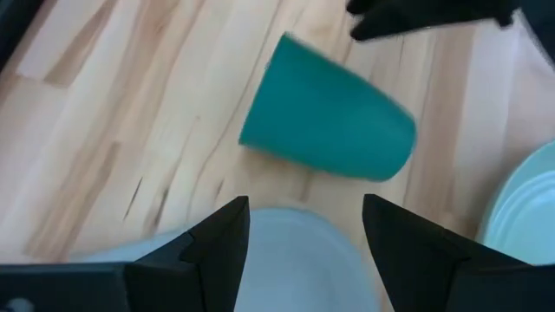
Would a ruler show the teal cup as wider than 1.8 in? (Y/N)
=> Y
Which is closer to where the photo was taken from, the teal cup or the plate at <517, 230>? Reply in plain English.
=> The teal cup, I think.
